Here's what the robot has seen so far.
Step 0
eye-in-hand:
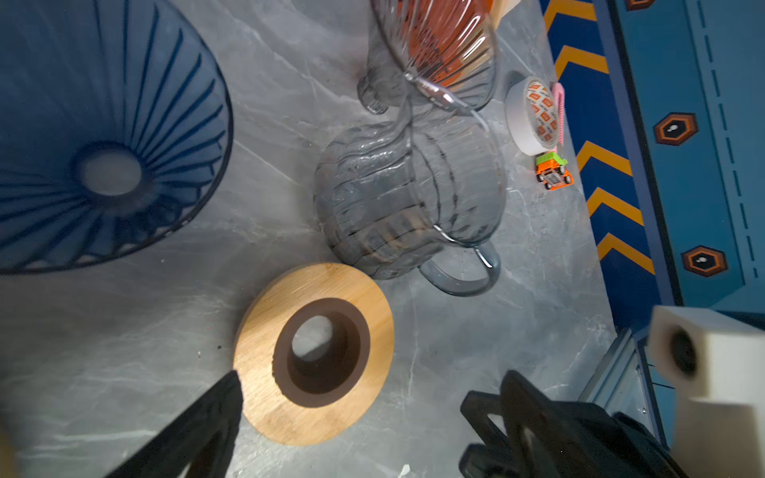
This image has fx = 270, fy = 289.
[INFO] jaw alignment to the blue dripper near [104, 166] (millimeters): left by 135 and up by 55
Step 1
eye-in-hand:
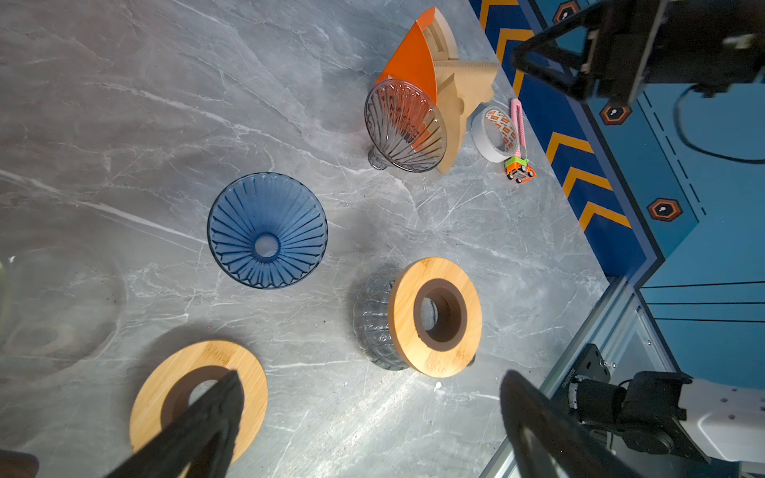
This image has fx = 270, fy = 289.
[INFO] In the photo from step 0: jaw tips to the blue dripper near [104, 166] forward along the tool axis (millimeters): 76
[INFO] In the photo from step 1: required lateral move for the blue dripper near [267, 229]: left
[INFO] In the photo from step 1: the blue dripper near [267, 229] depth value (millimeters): 292
